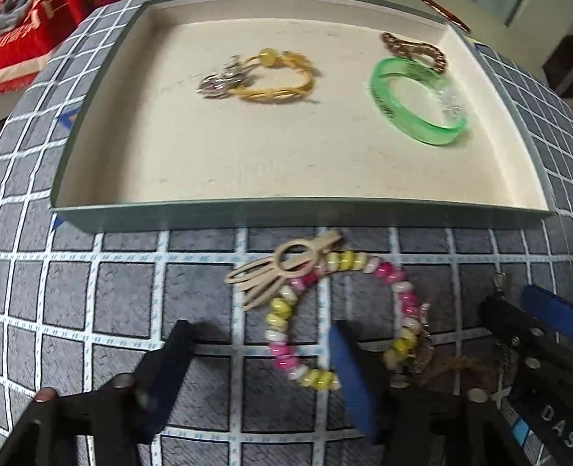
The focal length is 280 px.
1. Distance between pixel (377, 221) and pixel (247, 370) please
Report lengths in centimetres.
approx. 9.2 centimetres
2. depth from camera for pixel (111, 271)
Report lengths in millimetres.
approx. 122 millimetres
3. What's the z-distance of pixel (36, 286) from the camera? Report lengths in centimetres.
approx. 11.4 centimetres
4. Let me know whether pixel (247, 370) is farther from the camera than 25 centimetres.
no
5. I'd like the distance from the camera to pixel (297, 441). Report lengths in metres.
approx. 0.104 metres
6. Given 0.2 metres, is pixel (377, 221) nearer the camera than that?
yes
